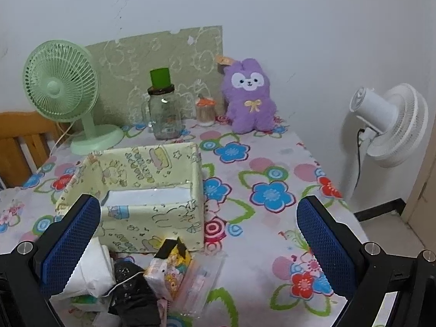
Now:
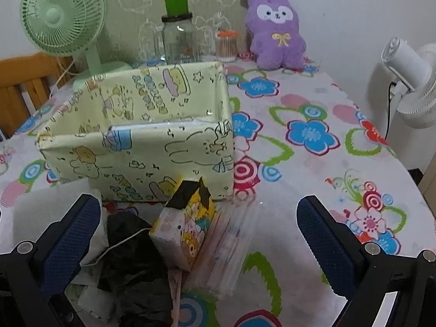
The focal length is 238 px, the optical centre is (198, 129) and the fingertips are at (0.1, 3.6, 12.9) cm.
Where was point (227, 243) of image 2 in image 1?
[197, 281]
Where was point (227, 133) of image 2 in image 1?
[194, 208]
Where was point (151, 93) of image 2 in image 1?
[140, 167]
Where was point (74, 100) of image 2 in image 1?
[80, 174]
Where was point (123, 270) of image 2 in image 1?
[126, 299]
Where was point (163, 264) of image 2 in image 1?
[154, 295]
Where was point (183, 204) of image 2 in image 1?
[166, 255]
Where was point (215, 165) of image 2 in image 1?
[188, 228]
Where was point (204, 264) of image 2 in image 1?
[181, 295]
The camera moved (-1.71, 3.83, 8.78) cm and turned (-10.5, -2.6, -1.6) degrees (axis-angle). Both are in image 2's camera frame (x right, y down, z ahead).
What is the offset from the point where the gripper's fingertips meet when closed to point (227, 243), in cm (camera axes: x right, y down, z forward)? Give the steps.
Same point in image 1: (197, 281)
Lens distortion: too large to triangulate
Depth by eye ≈ 17.6 cm
Right of the camera ≈ 2.4 cm
Down from the camera ≈ 9.3 cm
From the fingertips = (right, down, depth) − fingertips = (2.4, 9.3, 17.6) − (0.1, 3.6, 12.9) = (2.3, 5.7, 4.7) cm
Between the fingers? no
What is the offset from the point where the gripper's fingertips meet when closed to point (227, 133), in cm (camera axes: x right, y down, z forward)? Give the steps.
Same point in image 1: (194, 208)
Lens distortion: too large to triangulate
Depth by eye ≈ 18.8 cm
Right of the camera = (x − centre x) × depth / focal length = (227 − 198) × 18.8 / 238 = 2.3 cm
Down from the camera = (y − centre y) × depth / focal length = (133 − 129) × 18.8 / 238 = 0.3 cm
From the fingertips = (right, down, depth) − fingertips = (2.3, 0.3, 18.8) − (0.1, 3.6, 12.9) = (2.2, -3.3, 5.9) cm
Between the fingers? no
